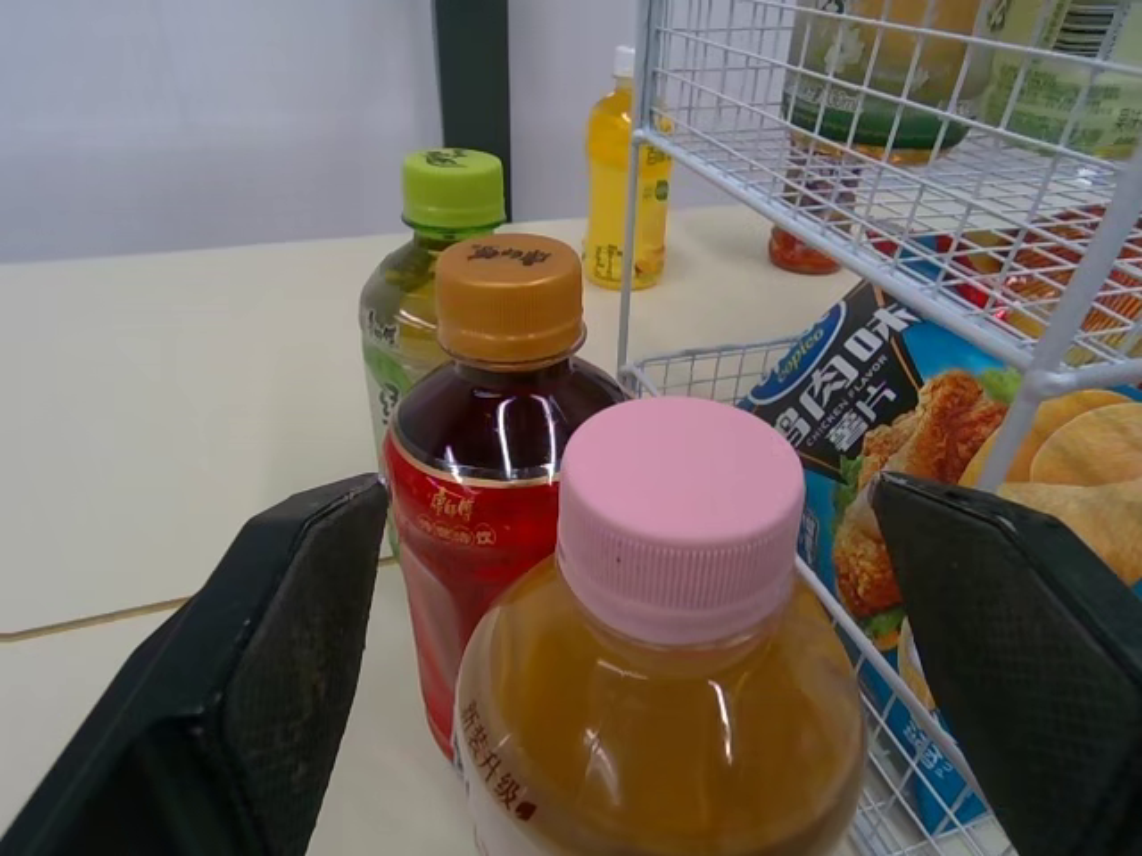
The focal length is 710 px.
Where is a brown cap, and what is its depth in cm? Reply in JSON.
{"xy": [509, 289], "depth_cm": 13.5}
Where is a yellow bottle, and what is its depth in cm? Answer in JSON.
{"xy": [609, 129], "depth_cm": 46.8}
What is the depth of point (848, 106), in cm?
21.7
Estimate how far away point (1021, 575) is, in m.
0.07
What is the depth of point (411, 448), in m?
0.15
